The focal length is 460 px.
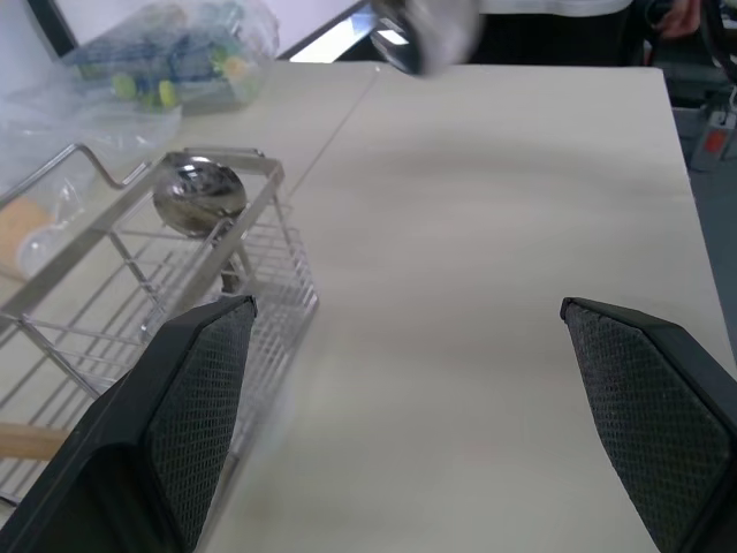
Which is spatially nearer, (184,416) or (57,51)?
(184,416)

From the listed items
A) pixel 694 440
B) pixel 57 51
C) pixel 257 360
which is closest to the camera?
pixel 694 440

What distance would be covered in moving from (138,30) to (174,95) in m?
0.153

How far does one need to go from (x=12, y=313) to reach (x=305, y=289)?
7.01 inches

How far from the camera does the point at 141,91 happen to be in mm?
591

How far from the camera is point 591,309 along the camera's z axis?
0.092 metres

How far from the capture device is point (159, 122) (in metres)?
0.549

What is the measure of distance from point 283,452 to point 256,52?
0.578 meters

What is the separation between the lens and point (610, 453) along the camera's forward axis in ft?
0.276

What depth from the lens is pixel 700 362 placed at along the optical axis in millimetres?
68

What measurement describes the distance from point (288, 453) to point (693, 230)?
14.26 inches

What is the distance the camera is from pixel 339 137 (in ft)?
1.769

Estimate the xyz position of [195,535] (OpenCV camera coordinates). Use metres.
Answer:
(-0.026, 0.039, 0.068)

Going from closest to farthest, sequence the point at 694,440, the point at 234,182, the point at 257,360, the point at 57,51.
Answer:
the point at 694,440 < the point at 234,182 < the point at 257,360 < the point at 57,51

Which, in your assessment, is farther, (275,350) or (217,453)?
(275,350)

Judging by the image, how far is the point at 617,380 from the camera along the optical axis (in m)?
0.082

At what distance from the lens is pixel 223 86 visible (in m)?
0.593

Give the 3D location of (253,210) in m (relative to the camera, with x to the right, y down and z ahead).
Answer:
(-0.058, -0.034, 0.227)

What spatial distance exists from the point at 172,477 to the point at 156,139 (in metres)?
0.553

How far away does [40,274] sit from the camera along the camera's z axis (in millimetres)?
221

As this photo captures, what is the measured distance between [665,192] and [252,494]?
42.1 centimetres

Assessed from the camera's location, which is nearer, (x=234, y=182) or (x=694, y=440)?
(x=694, y=440)

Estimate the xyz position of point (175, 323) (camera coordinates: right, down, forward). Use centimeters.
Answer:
(-3.4, 0.8, 7.8)
